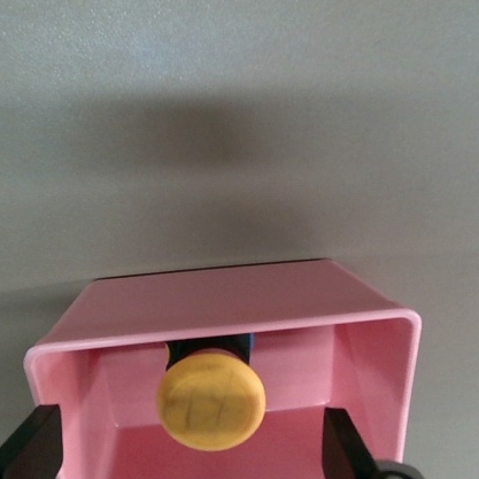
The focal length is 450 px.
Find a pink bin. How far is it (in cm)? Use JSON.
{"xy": [335, 344], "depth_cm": 24.4}
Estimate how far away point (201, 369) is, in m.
0.151
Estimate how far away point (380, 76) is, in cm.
19.9
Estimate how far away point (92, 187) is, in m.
0.203
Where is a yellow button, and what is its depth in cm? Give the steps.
Location: (211, 398)
Edges: (156, 402), (264, 402)
Apparent size = 264 − 156 = 108 px
True size ≈ 3.8 cm
Depth = focal length × true size ÷ apparent size = 450 × 3.8 ÷ 108 = 15.8 cm
